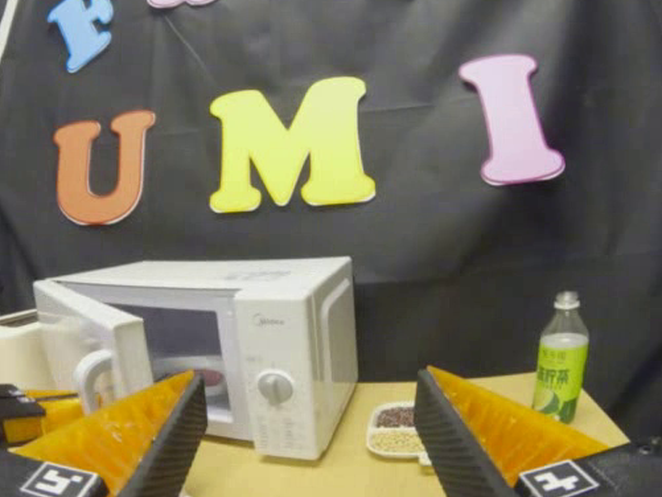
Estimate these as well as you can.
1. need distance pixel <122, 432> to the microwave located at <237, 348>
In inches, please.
About 15.1 inches
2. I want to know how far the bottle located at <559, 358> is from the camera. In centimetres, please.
About 43.3 centimetres
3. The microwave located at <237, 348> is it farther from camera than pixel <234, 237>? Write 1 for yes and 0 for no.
0
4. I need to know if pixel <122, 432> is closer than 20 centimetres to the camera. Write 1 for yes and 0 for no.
1
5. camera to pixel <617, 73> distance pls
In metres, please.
About 0.693 metres
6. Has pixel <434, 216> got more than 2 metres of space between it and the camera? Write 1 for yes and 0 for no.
0
